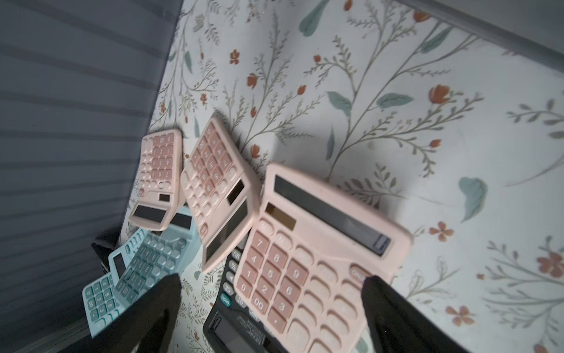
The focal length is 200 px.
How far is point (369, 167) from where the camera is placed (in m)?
0.163

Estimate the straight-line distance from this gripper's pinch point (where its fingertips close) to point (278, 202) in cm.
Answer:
9.2

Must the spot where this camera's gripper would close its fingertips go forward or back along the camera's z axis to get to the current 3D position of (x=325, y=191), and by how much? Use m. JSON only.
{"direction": "forward", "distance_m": 0.054}

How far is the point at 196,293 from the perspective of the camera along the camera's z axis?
0.326 meters

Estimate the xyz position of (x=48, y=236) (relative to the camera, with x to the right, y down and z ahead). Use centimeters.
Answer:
(-46.8, 12.2, 41.1)

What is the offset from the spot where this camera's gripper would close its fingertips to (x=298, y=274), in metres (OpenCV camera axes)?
(0.021, 0.032, 0.078)

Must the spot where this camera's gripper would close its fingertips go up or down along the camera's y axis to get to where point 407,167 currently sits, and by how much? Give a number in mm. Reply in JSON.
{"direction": "up", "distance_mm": 55}

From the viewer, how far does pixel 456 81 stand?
130 millimetres

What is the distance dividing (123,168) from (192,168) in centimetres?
24.1

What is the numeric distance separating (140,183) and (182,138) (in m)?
0.126

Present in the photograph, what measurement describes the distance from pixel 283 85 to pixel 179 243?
0.817ft

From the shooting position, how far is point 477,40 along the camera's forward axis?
0.406 ft

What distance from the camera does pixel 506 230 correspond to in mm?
121

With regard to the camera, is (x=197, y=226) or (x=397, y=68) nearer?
(x=397, y=68)

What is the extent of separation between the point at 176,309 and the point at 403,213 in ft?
0.523

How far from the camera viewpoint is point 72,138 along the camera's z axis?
12.48 inches

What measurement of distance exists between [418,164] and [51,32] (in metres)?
0.404

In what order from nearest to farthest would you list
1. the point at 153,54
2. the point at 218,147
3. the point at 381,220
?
1. the point at 381,220
2. the point at 218,147
3. the point at 153,54

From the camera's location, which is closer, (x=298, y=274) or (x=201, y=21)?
(x=298, y=274)

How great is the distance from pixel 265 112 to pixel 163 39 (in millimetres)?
230

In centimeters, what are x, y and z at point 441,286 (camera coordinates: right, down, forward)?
(12.1, 7.6, 14.1)

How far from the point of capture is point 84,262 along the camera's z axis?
533mm

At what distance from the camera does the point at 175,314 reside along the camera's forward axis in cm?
9.0

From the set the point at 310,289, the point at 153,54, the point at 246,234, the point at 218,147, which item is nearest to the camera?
the point at 310,289

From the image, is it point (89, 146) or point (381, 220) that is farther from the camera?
point (89, 146)

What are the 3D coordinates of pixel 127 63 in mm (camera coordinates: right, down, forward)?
(-221, -155, 300)

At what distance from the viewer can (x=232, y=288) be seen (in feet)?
0.781
